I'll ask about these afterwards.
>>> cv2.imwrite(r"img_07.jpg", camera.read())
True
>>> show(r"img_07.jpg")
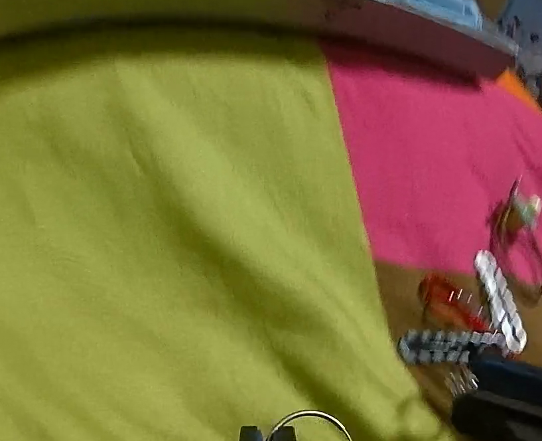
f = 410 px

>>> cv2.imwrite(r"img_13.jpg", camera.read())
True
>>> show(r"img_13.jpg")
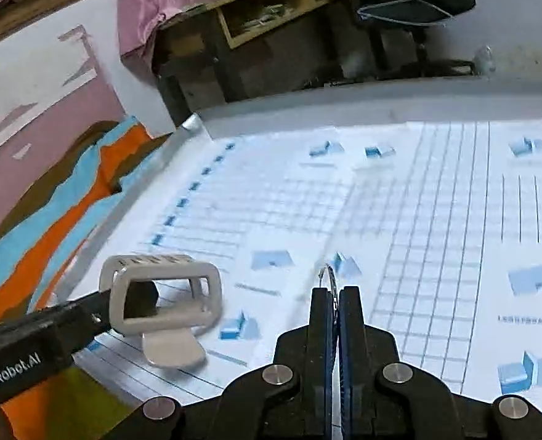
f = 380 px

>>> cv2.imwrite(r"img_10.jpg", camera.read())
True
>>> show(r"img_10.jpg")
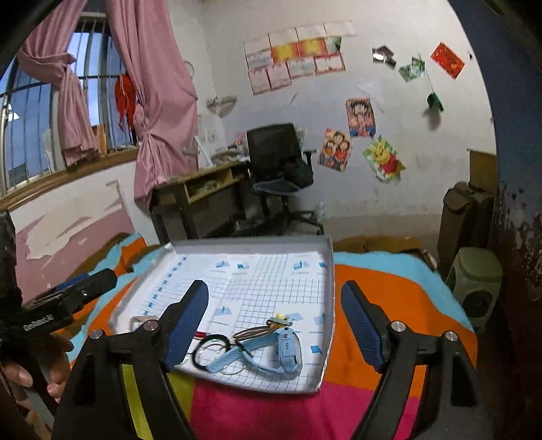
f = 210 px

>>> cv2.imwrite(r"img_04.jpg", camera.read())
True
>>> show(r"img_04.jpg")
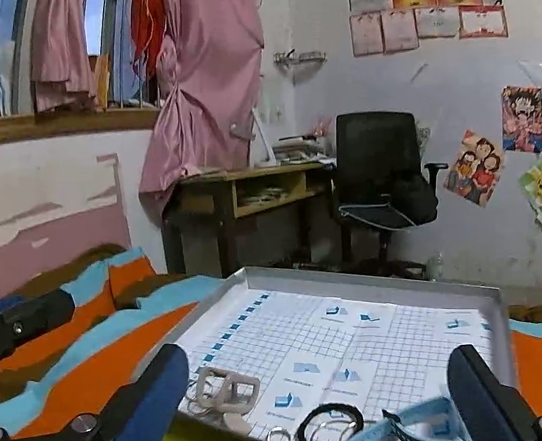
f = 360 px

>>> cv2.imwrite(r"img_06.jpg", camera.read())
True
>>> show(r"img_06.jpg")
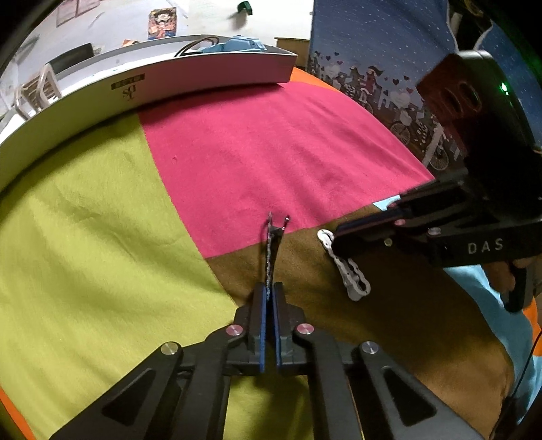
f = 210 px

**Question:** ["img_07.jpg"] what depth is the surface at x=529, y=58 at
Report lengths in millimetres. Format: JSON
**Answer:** {"value_mm": 870}

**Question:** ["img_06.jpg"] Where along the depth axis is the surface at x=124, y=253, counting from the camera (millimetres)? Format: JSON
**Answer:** {"value_mm": 96}

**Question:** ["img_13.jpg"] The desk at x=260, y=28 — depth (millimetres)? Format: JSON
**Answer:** {"value_mm": 1099}

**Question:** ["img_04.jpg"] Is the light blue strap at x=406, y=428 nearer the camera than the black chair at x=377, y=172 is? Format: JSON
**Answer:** {"value": true}

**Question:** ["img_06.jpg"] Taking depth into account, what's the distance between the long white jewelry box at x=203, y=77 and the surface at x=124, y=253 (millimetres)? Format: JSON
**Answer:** {"value_mm": 138}

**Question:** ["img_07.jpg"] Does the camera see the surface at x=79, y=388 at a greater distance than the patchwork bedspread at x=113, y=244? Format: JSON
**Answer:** {"value": false}

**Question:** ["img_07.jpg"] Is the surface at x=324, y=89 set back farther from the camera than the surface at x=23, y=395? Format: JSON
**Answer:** {"value": true}

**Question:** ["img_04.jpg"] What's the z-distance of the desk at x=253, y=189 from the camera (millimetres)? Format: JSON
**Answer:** {"value_mm": 1419}

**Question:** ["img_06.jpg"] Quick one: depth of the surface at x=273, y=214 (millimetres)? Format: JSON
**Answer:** {"value_mm": 135}

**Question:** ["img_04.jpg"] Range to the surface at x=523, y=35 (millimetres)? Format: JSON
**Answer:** {"value_mm": 1420}

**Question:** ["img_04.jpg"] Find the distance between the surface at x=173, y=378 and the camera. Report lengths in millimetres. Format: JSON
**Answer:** {"value_mm": 98}

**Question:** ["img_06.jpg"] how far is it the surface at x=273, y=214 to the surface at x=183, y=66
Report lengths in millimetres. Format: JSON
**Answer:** {"value_mm": 127}

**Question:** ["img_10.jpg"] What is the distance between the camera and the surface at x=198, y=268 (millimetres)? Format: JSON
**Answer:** {"value_mm": 375}

